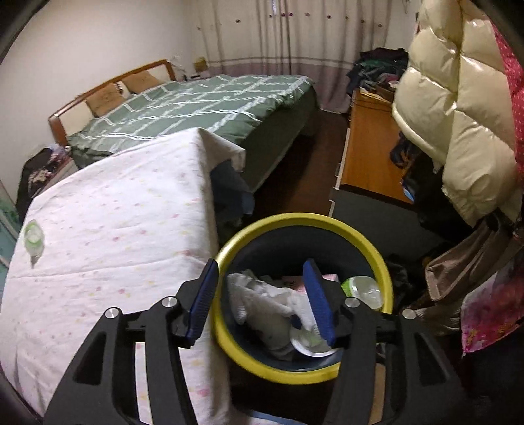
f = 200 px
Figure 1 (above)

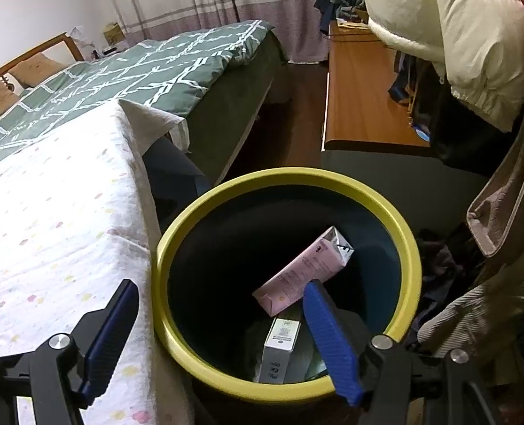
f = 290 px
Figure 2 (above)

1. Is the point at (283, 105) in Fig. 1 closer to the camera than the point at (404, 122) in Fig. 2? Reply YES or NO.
NO
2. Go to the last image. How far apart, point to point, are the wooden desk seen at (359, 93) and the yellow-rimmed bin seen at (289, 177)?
approximately 22.0 inches
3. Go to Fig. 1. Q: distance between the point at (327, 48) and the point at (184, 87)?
approximately 73.8 inches
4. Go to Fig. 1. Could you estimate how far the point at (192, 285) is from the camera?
approximately 3.5 inches
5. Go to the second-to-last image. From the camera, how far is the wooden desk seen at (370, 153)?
approximately 25.2 inches
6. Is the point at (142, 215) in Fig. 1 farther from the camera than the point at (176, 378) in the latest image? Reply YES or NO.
YES
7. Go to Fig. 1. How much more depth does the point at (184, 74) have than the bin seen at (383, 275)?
approximately 91.9 inches
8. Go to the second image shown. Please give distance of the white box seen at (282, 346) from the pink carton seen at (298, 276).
approximately 3.1 inches
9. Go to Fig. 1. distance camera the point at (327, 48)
approximately 71.5 inches
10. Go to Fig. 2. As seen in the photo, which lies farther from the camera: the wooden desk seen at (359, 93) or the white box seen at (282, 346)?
the wooden desk
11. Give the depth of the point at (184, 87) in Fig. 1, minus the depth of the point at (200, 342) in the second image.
63.7 inches
